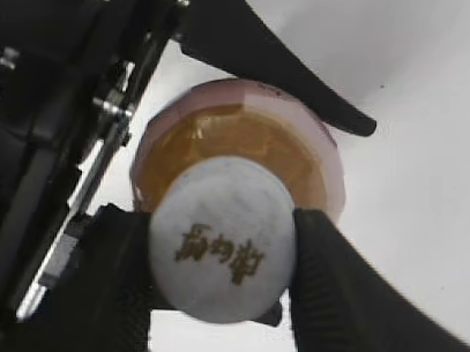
Prompt: For my lab report, what is the width of the cap at (222, 238)?
Response: 28 mm.

Prompt: Give me the depth of the cap at (222, 238).
Response: 108 mm.

